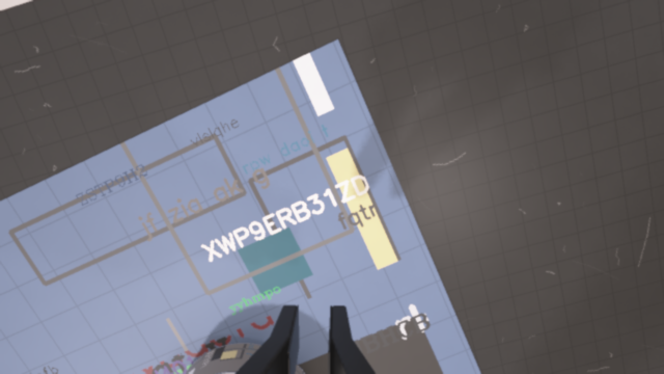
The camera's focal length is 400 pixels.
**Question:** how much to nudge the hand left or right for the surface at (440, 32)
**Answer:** right by 2.5 inches

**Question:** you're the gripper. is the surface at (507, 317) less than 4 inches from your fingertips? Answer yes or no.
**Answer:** no

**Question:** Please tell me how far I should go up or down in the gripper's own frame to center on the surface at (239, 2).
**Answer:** up by 5.6 inches

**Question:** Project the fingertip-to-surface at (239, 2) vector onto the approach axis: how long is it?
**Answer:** 2.7 inches

